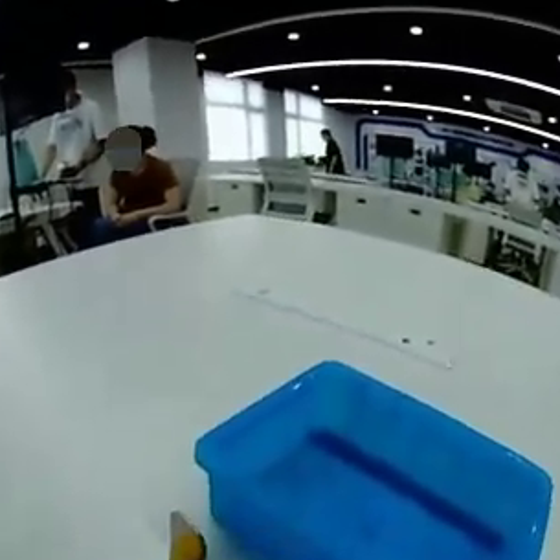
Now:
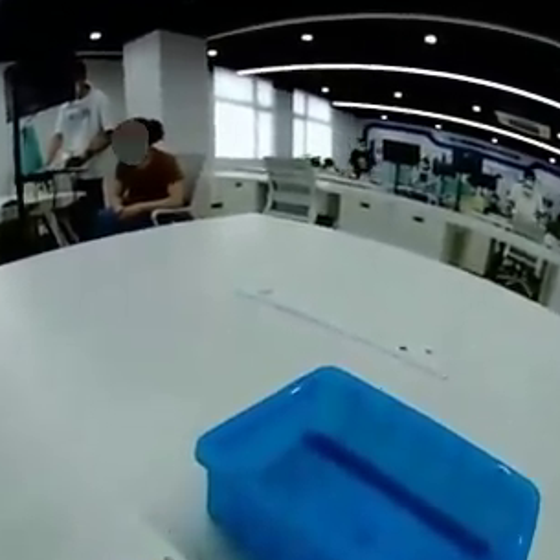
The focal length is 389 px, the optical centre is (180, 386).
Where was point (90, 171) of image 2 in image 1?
[85, 181]
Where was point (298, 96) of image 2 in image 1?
[289, 95]
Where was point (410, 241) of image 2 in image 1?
[408, 234]
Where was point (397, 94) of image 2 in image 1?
[387, 88]
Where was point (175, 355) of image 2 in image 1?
[174, 358]
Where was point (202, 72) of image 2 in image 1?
[192, 76]
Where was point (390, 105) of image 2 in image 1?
[381, 99]
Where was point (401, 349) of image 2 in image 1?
[403, 342]
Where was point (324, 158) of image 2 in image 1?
[318, 157]
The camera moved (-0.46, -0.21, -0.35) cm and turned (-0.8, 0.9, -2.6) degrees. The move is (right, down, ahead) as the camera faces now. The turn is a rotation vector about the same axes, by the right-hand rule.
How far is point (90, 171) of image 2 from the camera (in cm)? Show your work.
Same point in image 1: (85, 181)
Lens distortion: too large to triangulate
Depth ≈ 217.1 cm
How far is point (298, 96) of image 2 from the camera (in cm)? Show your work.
Same point in image 1: (289, 95)
Lens distortion: too large to triangulate
Depth ≈ 427.8 cm
